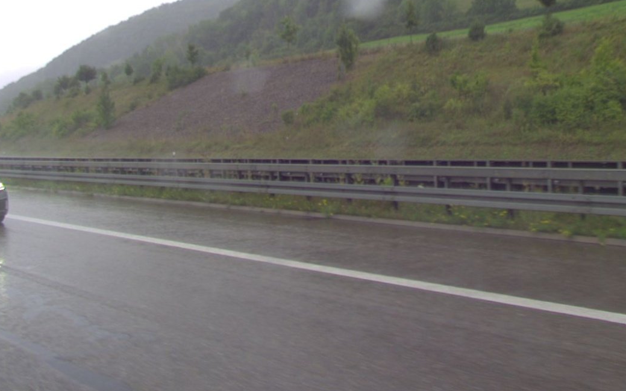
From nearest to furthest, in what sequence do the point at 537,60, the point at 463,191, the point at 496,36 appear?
the point at 463,191 → the point at 537,60 → the point at 496,36

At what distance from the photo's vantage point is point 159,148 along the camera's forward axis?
2526 inches

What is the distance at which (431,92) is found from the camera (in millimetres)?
44270

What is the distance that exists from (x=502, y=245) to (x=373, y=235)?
3032 mm

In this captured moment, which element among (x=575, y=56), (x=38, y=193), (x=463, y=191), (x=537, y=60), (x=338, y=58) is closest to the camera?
(x=463, y=191)

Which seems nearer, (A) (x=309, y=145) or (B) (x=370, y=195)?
(B) (x=370, y=195)

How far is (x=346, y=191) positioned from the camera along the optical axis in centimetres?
1344

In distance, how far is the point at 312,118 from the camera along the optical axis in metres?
50.9

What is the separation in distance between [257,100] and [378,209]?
5670 cm

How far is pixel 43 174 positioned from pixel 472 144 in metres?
23.8

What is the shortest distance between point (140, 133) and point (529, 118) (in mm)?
53508

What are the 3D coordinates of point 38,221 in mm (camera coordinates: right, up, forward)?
(-6203, -555, 13896)

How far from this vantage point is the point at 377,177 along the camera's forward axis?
1559 cm

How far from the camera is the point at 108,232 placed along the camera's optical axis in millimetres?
11686

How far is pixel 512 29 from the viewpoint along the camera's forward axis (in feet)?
177

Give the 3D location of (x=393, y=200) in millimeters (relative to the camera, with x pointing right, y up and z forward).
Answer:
(1675, -92, 12515)

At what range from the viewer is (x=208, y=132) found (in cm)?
6340

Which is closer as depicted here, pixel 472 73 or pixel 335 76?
pixel 472 73

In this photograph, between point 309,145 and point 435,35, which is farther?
point 435,35

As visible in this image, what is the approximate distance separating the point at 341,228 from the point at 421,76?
4069 centimetres

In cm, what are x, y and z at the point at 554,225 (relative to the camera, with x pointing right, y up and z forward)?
(411, -49, 1019)

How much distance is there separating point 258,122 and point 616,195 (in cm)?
5031

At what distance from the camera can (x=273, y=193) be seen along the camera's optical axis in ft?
49.5
